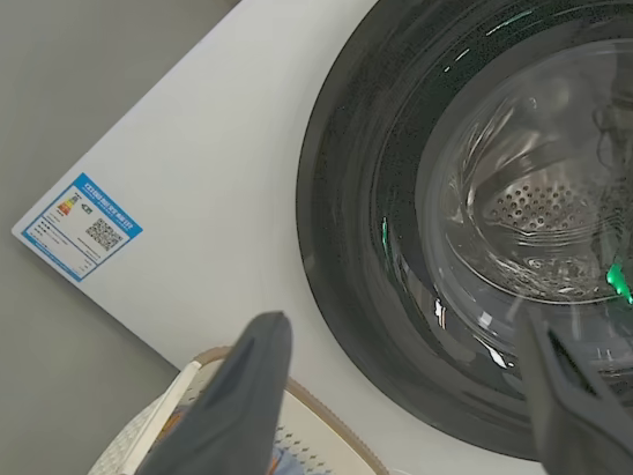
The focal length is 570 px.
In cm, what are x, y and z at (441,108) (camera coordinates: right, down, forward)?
(8.8, -9.0, 38.8)

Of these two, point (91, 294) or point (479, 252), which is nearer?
point (479, 252)

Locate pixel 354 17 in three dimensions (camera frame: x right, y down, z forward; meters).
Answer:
(0.025, -0.144, 0.373)

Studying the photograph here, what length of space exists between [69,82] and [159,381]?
1.236 feet

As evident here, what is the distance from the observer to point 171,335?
1.916 feet

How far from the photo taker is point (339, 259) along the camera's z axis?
0.45 m

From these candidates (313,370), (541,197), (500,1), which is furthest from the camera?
(313,370)

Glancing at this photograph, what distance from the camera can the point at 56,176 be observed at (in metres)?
0.65

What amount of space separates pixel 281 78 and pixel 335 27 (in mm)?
55

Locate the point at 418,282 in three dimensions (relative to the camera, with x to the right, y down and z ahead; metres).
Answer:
(0.085, 0.039, 0.463)

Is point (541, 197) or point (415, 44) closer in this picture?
point (415, 44)

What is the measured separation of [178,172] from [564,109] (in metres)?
0.30

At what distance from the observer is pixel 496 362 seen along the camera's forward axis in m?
0.48

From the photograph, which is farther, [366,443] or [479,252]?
[366,443]

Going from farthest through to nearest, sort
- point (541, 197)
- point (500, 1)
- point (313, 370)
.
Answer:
point (313, 370) → point (541, 197) → point (500, 1)

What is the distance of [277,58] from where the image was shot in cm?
40.3

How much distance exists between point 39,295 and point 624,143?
530mm

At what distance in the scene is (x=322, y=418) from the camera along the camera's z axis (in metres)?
0.57

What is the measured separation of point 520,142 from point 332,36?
16.8 centimetres

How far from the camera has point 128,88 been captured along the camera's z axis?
80.1 cm

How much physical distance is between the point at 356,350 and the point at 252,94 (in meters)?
0.23

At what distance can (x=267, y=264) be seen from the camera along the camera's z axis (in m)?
0.50

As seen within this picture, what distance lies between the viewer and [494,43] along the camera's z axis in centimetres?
35.3
